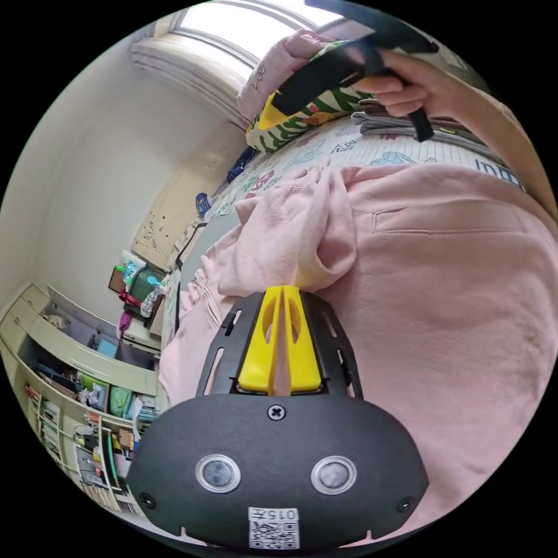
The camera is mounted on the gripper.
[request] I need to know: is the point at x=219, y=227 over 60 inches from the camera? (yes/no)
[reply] no
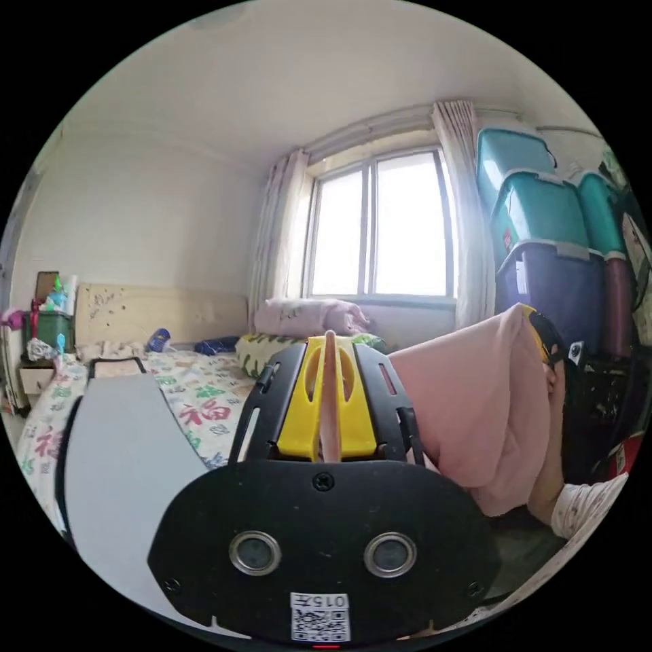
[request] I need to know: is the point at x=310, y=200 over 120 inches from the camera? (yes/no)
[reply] no
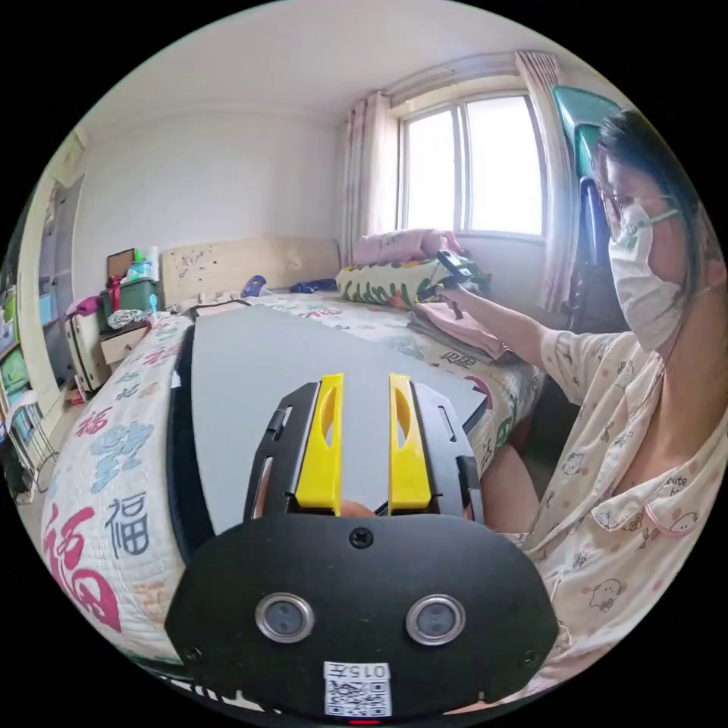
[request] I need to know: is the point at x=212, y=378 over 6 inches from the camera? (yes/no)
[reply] yes
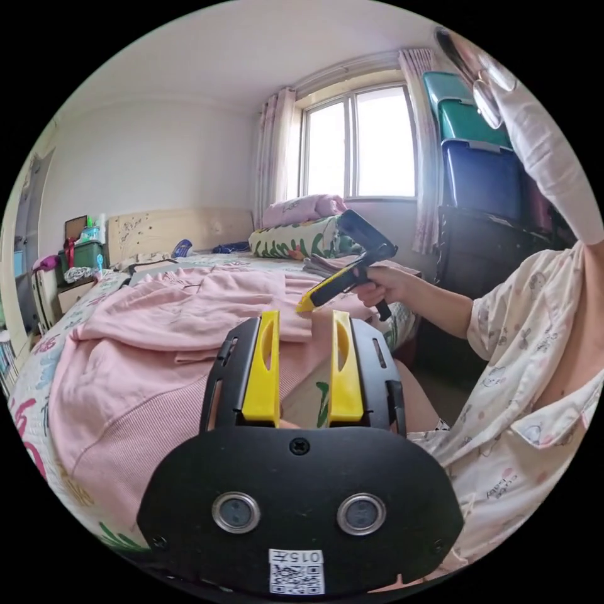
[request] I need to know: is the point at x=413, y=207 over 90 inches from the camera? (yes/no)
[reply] no
